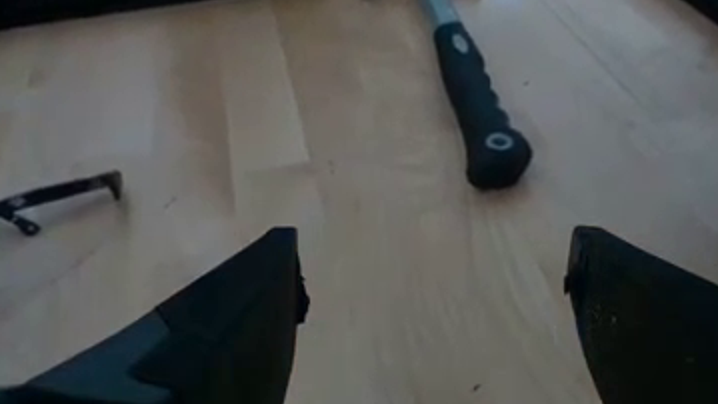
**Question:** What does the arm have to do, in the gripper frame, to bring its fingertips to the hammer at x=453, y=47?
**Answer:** Right by 42 millimeters, down by 34 millimeters and forward by 308 millimeters.

